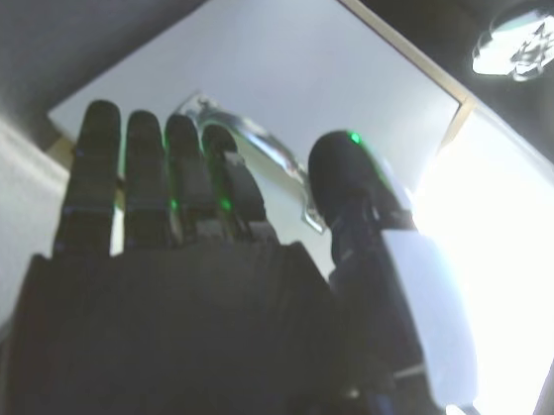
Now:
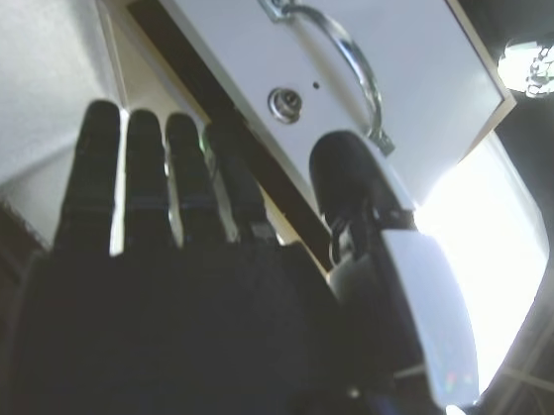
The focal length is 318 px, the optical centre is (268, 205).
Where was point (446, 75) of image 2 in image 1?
[391, 101]
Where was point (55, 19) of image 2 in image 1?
[17, 180]
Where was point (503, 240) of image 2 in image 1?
[530, 214]
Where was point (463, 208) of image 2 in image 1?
[475, 195]
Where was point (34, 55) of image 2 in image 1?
[10, 210]
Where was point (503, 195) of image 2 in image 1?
[517, 168]
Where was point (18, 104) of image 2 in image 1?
[13, 245]
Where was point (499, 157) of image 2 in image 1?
[502, 131]
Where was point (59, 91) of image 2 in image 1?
[47, 220]
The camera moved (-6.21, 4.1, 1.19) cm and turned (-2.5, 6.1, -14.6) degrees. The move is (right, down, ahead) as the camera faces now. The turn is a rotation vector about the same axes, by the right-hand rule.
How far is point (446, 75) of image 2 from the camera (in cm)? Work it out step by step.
Match in image 1: (391, 101)
Lens distortion: too large to triangulate
Estimated depth ≈ 29.9 cm
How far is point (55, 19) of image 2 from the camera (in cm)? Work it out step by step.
Match in image 1: (17, 180)
Lens distortion: too large to triangulate
Estimated depth ≈ 19.3 cm
